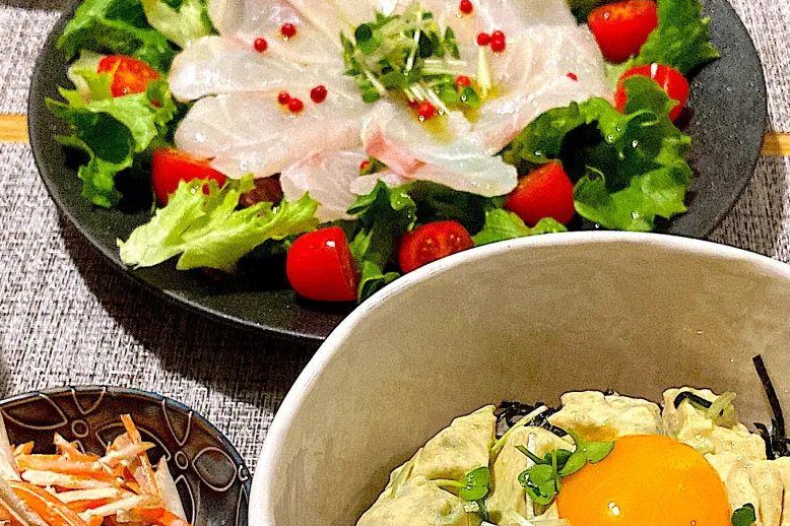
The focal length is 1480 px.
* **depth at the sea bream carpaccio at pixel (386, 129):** 51.3 centimeters.
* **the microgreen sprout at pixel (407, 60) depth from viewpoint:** 52.7 centimeters.
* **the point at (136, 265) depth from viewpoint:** 46.5 centimeters.
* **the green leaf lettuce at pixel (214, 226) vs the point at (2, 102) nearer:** The green leaf lettuce at pixel (214, 226).
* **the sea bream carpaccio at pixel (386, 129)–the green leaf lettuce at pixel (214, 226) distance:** 7.7 centimeters.
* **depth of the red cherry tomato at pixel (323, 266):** 46.2 centimeters.
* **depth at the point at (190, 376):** 46.8 centimeters.
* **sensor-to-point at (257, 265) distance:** 48.3 centimeters.
